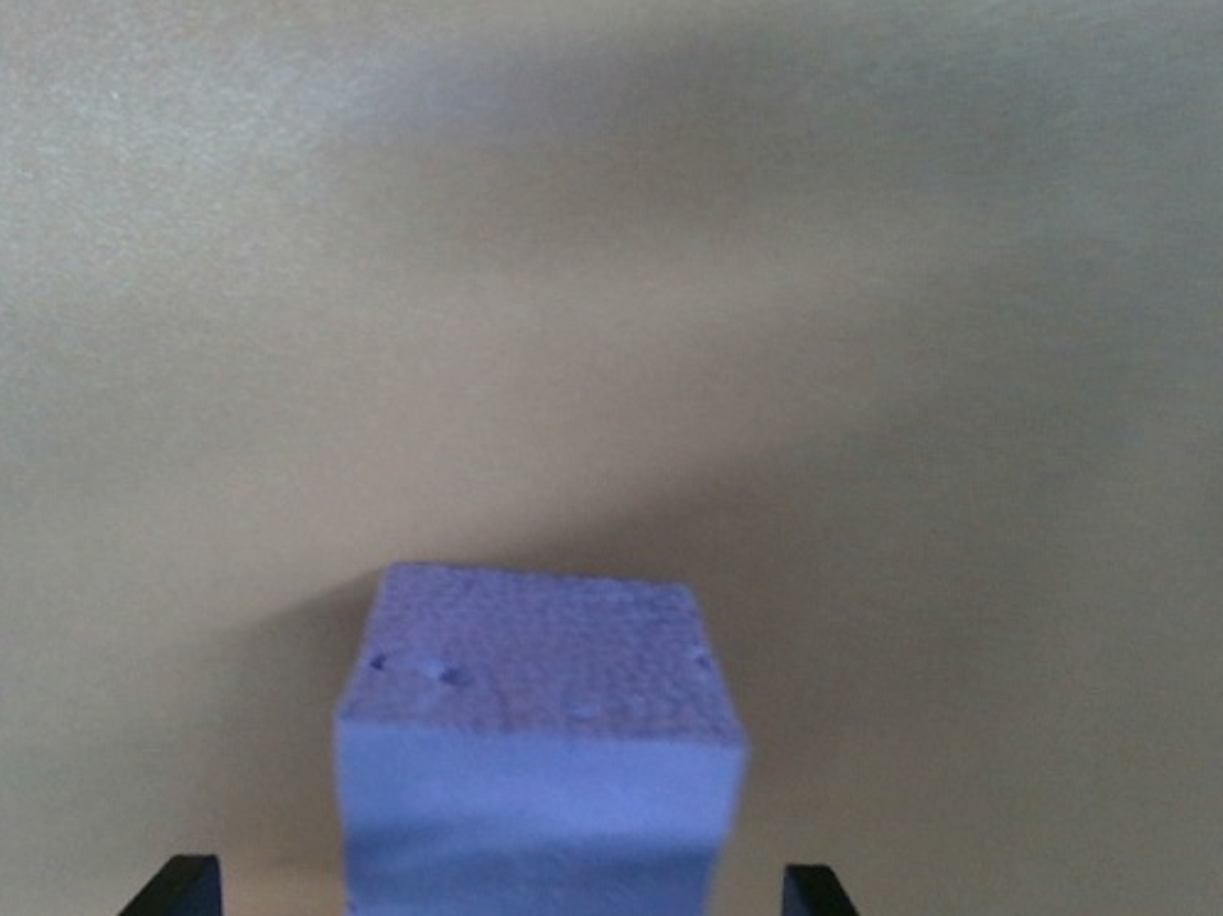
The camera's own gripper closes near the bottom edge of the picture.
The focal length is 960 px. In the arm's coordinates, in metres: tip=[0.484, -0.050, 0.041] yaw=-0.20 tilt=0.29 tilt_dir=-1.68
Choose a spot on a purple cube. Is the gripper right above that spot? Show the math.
Purple cube: at (539, 799)
Going straight down, the gripper lands at: (503, 913)
Offset right in the image ≈ 0.007 m
Offset up in the image ≈ 0.030 m
Image right, in the arm's axes = (cos(yaw), sin(yaw)) = (cos(-0.20), sin(-0.20)) = (0.980, -0.199)
Image up, in the arm's axes = (-sin(yaw), cos(yaw)) = (0.199, 0.980)
Move = offset right * image right + offset up * image up = 0.007 * (0.980, -0.199) + 0.030 * (0.199, 0.980) = (0.013, 0.028) m
Target = tip + move = (0.484, -0.050) + (0.013, 0.028) = (0.497, -0.022) m
Length of the move = sqrt(0.013^2 + 0.028^2) = 0.031 m
Lined up (within 0.02 m)? 0.031 >= 0.02, so no
